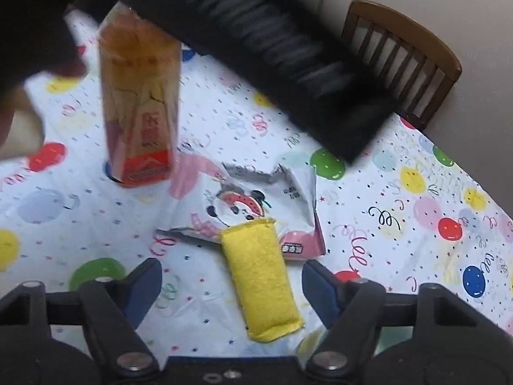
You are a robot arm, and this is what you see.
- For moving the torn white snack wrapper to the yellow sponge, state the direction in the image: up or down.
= down
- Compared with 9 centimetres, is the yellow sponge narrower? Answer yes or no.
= yes
